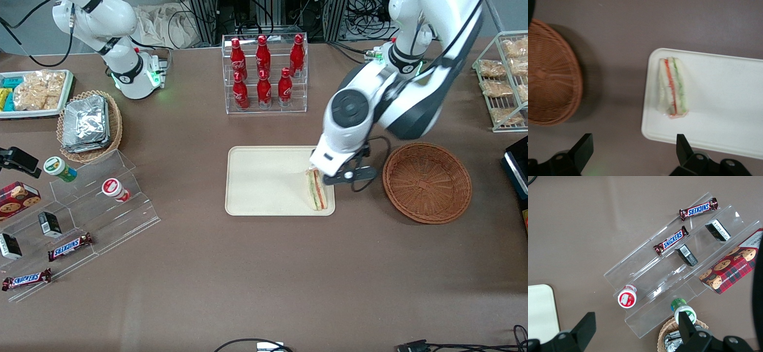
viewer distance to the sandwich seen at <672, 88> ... 37.6 centimeters.
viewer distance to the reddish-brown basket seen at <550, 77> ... 40.7 centimeters.
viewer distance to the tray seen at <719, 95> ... 37.0 centimeters.
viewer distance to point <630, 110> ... 42.1 centimeters.
